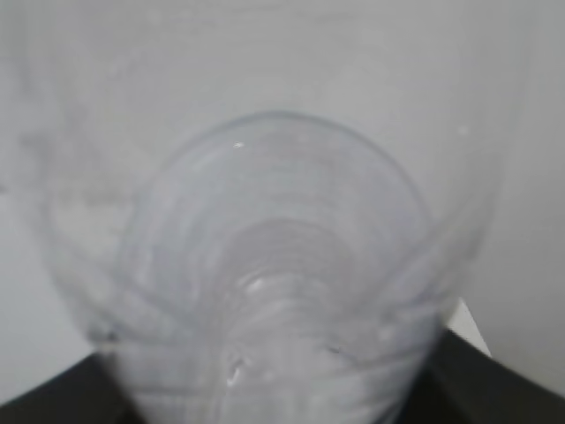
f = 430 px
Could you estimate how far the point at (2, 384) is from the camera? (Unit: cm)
32.4 centimetres
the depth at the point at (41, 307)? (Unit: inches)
15.2 inches
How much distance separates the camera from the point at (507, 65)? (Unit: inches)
17.5 inches
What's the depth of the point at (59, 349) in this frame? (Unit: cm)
35.6 centimetres
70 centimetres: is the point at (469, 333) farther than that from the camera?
no
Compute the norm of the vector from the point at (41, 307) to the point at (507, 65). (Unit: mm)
501 millimetres
